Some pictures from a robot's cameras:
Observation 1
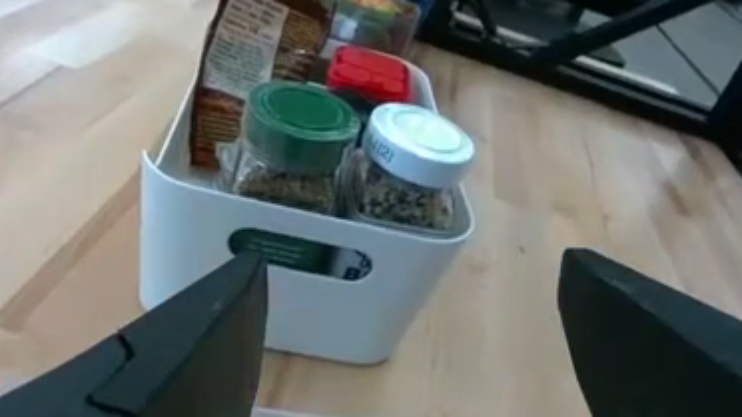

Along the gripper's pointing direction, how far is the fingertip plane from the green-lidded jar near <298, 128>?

12.6 centimeters

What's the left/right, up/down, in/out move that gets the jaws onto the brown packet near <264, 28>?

6.6 centimeters to the left, 0.1 centimeters up and 28.2 centimeters forward

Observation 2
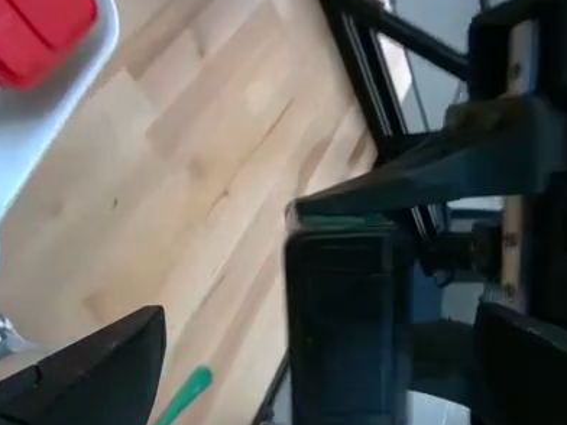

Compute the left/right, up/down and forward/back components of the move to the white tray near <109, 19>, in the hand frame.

9.5 centimeters to the left, 8.0 centimeters up and 15.7 centimeters forward

